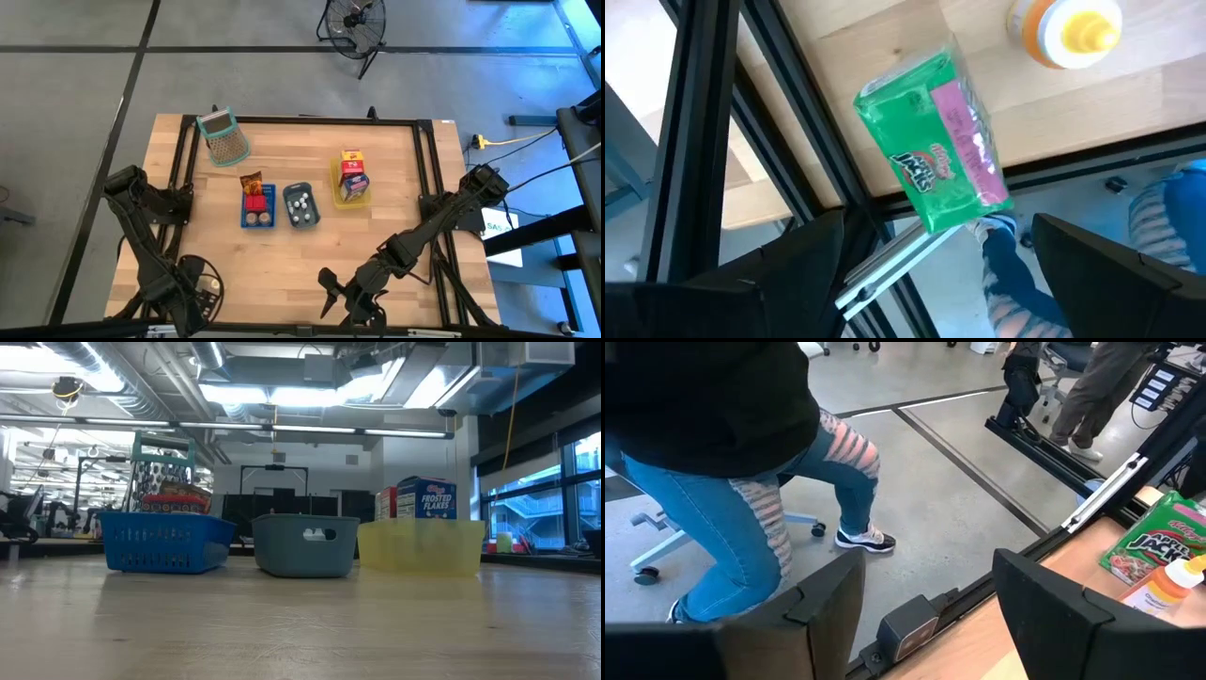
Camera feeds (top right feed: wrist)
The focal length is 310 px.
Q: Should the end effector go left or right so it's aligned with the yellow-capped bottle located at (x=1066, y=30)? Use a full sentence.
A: Relative to the end effector, the yellow-capped bottle located at (x=1066, y=30) falls on the right.
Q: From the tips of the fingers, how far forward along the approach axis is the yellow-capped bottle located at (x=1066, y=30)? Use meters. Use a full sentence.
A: Along the gripper's pointing direction, the yellow-capped bottle located at (x=1066, y=30) lies ahead of the fingertips by 0.029 m.
